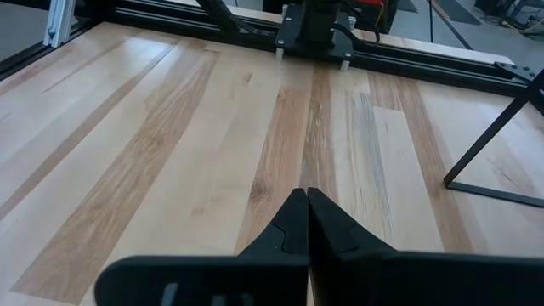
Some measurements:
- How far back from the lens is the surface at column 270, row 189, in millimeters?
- It's about 262 mm away.
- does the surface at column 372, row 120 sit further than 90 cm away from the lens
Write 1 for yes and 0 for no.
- 0
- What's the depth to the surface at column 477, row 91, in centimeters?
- That's 45.2 cm.
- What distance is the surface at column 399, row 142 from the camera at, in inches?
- It's roughly 13.2 in from the lens.
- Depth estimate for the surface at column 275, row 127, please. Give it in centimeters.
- 32.6 cm from the camera.
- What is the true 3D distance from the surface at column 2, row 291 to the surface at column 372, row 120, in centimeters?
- Roughly 37.9 cm.
